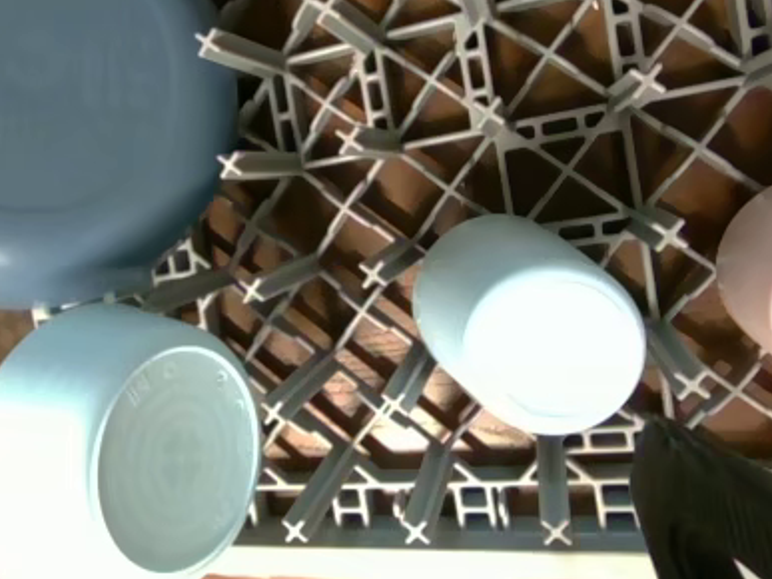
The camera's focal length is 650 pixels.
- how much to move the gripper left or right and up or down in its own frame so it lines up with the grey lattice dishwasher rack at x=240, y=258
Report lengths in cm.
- It's 3.7 centimeters left and 9.1 centimeters down in the gripper's frame.
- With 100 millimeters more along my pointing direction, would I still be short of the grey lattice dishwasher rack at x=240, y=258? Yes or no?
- yes
